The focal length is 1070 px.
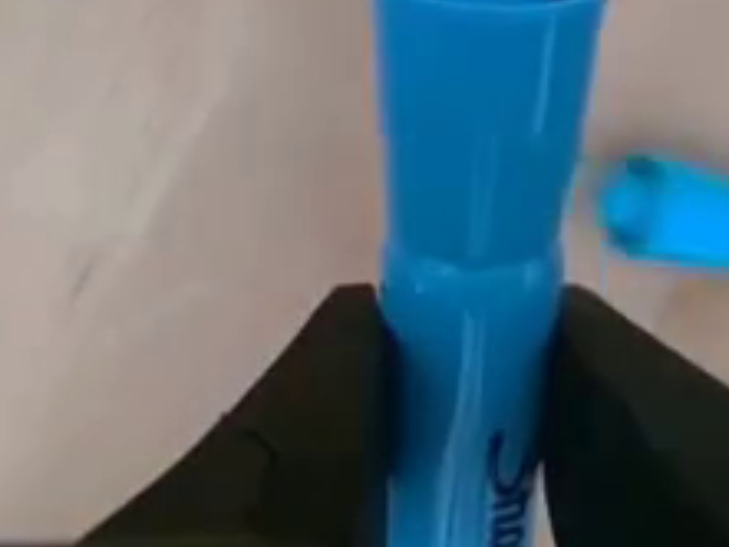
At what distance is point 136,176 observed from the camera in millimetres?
178

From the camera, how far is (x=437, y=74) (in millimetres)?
79

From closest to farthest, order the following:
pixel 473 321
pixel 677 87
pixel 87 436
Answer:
1. pixel 473 321
2. pixel 677 87
3. pixel 87 436

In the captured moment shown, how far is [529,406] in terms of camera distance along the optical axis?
3.73 inches

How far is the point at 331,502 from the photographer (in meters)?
0.065

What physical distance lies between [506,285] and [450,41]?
2.1cm

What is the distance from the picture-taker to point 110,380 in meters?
0.200

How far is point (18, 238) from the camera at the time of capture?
18.2 cm

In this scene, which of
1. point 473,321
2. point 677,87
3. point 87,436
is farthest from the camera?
point 87,436

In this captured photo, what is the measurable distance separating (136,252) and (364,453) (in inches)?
4.79

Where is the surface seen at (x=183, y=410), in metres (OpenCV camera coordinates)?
(-0.034, 0.025, 0.205)

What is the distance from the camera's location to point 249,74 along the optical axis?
0.171 m

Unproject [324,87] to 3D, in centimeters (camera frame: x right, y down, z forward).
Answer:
(-0.7, -3.1, 17.4)

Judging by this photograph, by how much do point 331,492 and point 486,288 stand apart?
0.090ft

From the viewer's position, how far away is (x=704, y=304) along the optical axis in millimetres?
208

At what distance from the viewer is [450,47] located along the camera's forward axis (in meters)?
0.078

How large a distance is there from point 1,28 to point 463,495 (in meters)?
0.109

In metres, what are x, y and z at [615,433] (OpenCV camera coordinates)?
(0.018, 0.011, 0.078)

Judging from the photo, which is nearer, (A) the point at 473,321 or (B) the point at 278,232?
(A) the point at 473,321

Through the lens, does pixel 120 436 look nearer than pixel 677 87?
No

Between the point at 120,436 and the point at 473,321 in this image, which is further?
the point at 120,436

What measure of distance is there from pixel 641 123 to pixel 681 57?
0.044 feet
